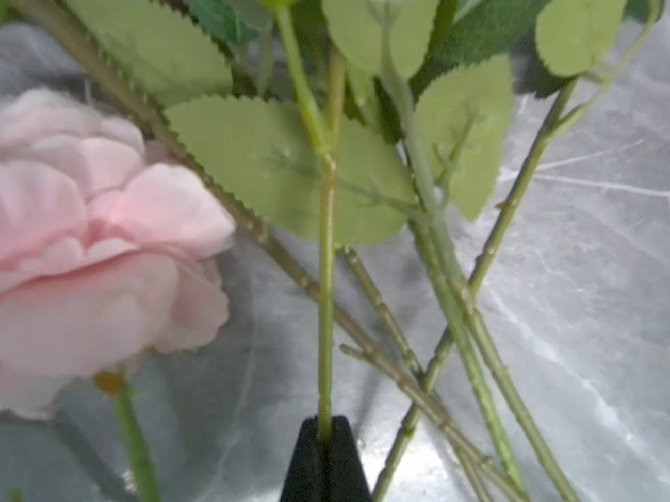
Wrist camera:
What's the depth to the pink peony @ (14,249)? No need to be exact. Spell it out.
seven centimetres
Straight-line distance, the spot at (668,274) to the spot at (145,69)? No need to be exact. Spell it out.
twenty-two centimetres
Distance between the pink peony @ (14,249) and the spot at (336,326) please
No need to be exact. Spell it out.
nine centimetres
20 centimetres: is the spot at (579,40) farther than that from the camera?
no
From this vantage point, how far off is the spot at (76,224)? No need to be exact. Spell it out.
seven centimetres
